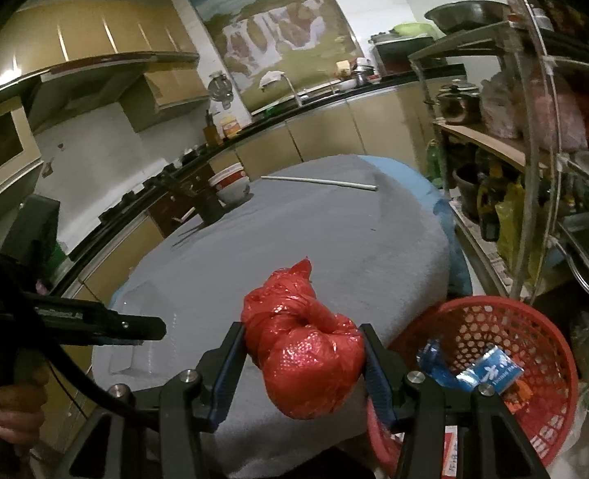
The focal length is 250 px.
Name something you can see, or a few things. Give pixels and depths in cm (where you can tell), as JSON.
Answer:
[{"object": "wire rack", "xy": [540, 176]}, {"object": "red basket", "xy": [495, 366], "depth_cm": 19.2}, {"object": "table", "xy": [335, 239], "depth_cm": 37.9}, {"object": "red bag", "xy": [304, 358], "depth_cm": 8.5}]

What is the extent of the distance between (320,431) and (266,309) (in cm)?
17.1

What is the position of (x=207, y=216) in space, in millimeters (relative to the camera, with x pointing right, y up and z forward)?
(-258, 72, 719)

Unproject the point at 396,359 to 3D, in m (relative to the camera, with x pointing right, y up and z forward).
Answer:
(0.040, -0.046, 0.085)

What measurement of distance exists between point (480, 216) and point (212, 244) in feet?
2.83

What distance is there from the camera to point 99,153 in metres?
1.22

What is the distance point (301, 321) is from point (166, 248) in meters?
0.76

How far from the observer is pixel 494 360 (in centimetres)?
19.8

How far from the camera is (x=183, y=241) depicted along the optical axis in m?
0.71

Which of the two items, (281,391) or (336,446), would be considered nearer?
(281,391)

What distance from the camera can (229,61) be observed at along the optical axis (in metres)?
1.82

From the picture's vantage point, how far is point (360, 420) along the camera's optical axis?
0.20 meters

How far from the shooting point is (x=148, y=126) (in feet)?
5.22

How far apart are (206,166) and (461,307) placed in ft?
4.73

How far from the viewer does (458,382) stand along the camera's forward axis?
0.21 meters

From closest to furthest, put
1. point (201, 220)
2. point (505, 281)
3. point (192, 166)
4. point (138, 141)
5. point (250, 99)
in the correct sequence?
point (505, 281) < point (201, 220) < point (192, 166) < point (138, 141) < point (250, 99)

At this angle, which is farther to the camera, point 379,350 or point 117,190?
point 117,190

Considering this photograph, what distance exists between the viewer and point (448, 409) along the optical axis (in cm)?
5.7
